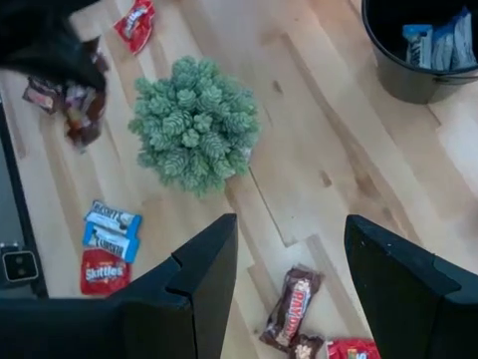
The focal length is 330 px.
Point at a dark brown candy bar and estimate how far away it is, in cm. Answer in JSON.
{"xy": [303, 279], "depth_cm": 37.1}
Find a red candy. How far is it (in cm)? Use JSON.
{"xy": [106, 275], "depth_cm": 45.5}
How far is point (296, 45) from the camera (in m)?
0.445
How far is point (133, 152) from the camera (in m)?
0.486
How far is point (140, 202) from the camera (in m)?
0.468
